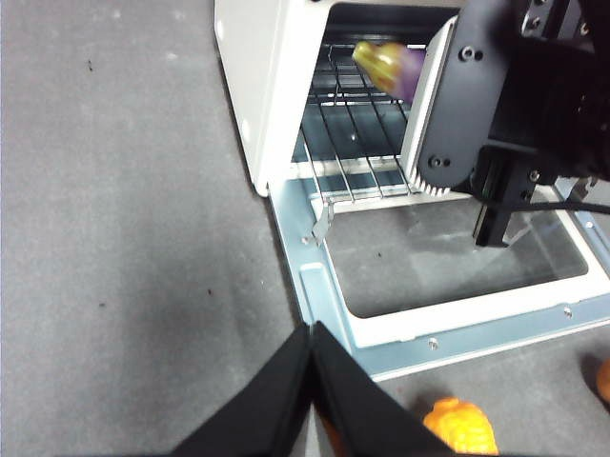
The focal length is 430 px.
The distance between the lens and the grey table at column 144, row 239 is 0.342 m.
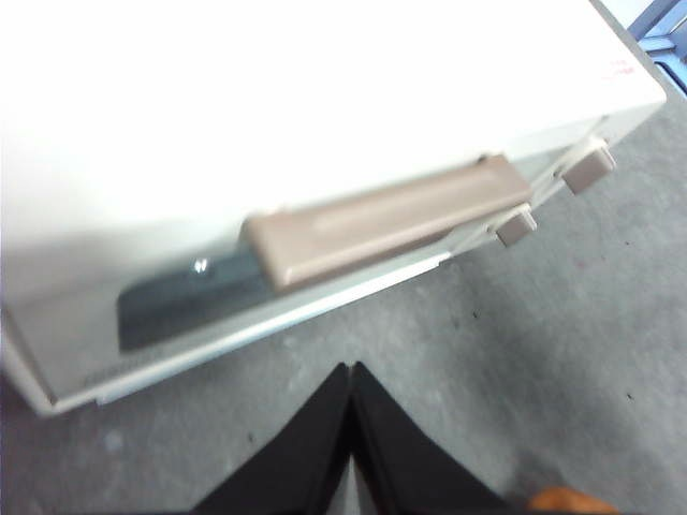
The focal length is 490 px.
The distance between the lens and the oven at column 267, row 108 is 0.165 m.
